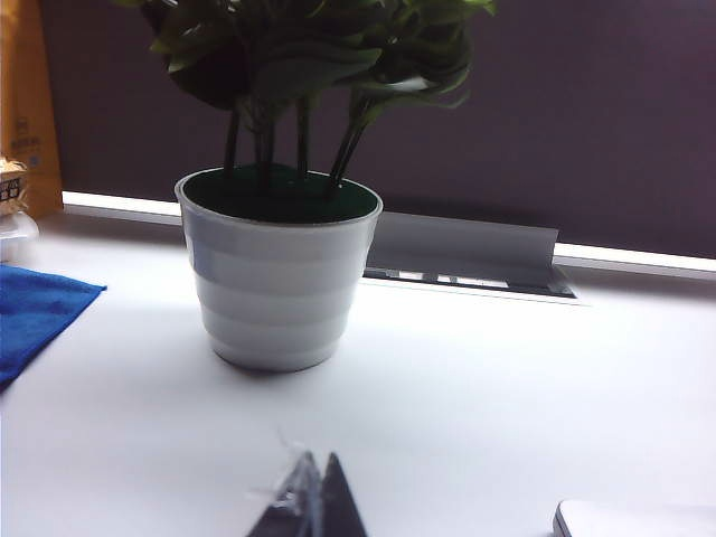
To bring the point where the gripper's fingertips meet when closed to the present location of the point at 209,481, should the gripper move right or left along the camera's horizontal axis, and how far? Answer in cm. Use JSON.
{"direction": "left", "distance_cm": 8.5}

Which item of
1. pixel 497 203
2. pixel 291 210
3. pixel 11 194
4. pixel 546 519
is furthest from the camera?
pixel 497 203

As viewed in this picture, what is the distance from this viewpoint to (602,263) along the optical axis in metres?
0.727

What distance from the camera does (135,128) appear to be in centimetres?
66.2

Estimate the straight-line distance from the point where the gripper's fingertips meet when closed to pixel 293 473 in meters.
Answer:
0.242

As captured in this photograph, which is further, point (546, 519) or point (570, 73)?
point (570, 73)

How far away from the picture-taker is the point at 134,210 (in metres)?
0.699

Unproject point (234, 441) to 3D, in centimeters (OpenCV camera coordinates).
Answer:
(-8.8, 11.3, 33.7)

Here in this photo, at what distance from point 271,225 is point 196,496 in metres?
0.170

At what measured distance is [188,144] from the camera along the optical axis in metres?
0.670

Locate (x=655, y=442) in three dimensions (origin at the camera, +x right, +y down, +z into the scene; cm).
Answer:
(21.5, 12.9, 38.3)

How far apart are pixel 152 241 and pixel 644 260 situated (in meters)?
0.675

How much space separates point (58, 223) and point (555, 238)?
2.122ft

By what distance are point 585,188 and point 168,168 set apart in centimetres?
56.2

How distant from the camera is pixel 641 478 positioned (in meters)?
0.347

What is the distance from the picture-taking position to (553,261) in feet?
2.364

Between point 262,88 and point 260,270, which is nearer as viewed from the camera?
point 262,88

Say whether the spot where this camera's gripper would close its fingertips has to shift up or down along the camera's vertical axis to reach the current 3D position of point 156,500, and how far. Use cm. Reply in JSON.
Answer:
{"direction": "down", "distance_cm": 9.3}

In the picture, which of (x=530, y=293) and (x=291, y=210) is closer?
(x=291, y=210)

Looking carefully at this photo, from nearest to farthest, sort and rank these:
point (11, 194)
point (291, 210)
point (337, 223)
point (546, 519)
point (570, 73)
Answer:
point (546, 519) < point (337, 223) < point (291, 210) < point (11, 194) < point (570, 73)

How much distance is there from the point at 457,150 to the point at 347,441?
1.458 ft

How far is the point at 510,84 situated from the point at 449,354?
369 millimetres

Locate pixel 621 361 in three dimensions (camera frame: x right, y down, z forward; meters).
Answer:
(0.242, 0.088, 0.486)

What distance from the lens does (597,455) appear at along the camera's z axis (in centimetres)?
36.2

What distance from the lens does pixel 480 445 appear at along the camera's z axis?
358 mm

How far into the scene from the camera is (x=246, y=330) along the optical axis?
388 mm

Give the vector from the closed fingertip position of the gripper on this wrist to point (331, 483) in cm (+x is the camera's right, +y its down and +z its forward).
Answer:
(-1.3, 9.3, 21.8)
